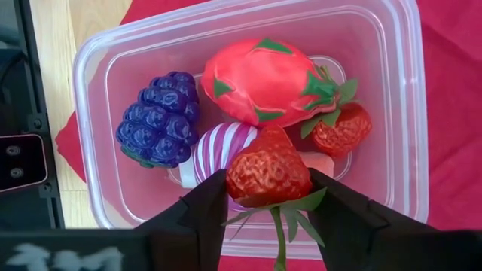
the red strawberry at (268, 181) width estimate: 29 millimetres.
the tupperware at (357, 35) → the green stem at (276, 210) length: 92 millimetres.
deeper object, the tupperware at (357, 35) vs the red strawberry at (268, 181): The tupperware.
